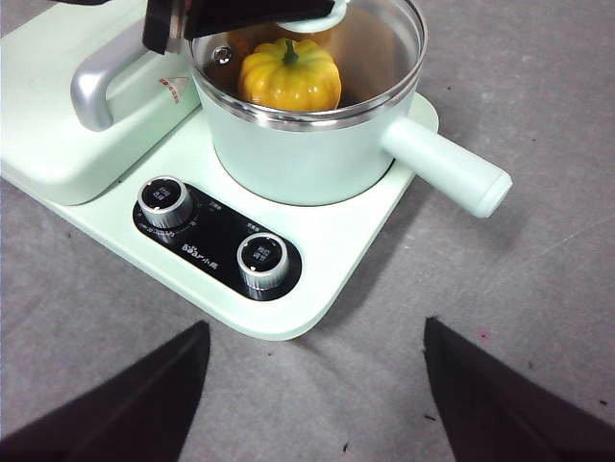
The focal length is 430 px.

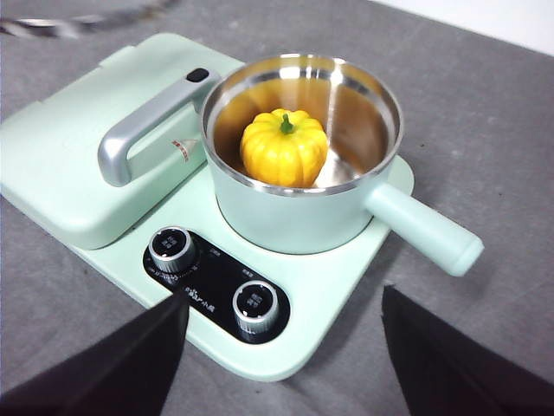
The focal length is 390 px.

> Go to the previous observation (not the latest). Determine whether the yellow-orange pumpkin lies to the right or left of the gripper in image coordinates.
Left
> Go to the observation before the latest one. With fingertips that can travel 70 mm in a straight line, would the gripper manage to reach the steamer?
Nope
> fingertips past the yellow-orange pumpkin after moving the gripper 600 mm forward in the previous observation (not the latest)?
Yep
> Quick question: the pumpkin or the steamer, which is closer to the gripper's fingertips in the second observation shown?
The steamer
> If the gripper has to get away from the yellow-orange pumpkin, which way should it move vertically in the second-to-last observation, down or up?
Down
